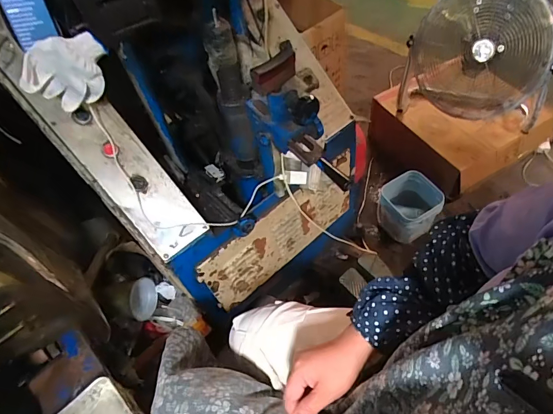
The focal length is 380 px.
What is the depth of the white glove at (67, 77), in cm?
65.1
